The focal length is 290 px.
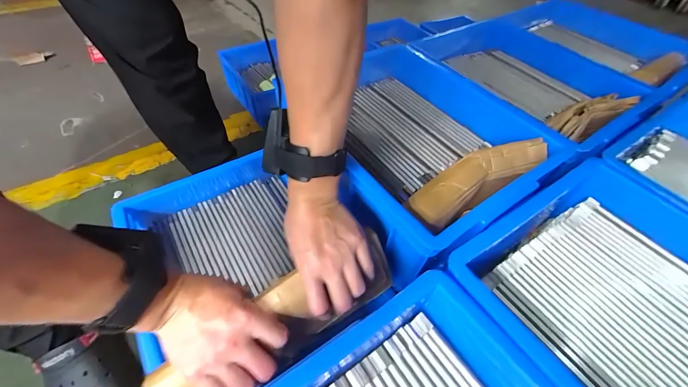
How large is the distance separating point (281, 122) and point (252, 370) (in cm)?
23.2

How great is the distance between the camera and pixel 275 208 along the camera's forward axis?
0.490 metres

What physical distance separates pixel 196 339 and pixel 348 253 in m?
0.151

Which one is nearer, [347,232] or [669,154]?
[347,232]

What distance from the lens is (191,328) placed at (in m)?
0.254

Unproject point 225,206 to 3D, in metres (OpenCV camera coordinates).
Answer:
(-0.199, 0.022, 0.489)

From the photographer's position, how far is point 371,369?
24.4 centimetres

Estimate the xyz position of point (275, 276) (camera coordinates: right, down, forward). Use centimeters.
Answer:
(-9.7, 11.9, 41.6)

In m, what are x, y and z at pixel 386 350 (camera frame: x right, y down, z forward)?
(0.037, 0.137, 0.254)

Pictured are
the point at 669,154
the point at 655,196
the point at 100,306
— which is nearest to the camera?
the point at 100,306

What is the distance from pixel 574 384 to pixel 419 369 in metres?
0.106

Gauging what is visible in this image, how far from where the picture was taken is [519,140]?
1.288ft

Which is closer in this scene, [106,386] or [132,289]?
[132,289]

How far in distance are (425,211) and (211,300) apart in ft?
0.746

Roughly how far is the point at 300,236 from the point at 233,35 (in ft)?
4.329

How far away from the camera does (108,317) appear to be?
0.216 metres

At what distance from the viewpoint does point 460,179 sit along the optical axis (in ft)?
1.142

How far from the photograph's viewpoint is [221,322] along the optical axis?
0.256 meters

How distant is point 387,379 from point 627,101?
57.2cm

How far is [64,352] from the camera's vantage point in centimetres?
43.4

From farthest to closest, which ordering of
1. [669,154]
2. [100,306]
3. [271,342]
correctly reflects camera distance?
[669,154] > [271,342] > [100,306]

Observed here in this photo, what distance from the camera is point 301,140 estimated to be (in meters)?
0.267

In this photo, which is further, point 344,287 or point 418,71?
point 418,71
